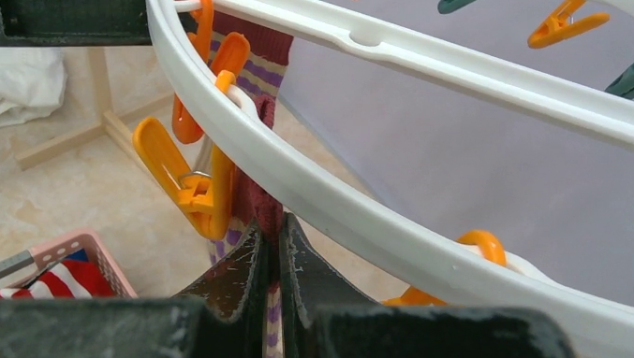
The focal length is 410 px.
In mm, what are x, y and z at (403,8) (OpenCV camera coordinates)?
(118, -236, 561)

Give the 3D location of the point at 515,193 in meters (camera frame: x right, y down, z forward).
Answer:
(0.261, 0.018, 0.554)

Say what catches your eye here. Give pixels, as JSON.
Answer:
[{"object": "hanger", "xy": [330, 205]}]

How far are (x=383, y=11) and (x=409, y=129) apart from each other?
0.590 ft

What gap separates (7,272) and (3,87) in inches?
12.19

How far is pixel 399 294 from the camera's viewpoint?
0.603 meters

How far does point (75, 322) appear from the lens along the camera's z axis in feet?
0.101

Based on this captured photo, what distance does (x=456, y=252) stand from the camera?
95 millimetres

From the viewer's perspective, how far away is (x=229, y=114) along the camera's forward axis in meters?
0.107

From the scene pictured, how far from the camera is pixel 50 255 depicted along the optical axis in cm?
41.6

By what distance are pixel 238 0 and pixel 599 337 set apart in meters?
0.148

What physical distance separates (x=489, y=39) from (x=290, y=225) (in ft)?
1.545

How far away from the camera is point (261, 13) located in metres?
0.147

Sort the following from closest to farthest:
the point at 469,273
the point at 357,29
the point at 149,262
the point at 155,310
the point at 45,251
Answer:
the point at 155,310 < the point at 469,273 < the point at 357,29 < the point at 45,251 < the point at 149,262

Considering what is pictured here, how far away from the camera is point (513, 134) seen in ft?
1.729

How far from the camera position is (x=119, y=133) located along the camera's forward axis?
592 mm

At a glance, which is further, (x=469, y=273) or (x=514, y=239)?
(x=514, y=239)

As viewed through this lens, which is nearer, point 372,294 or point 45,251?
point 45,251
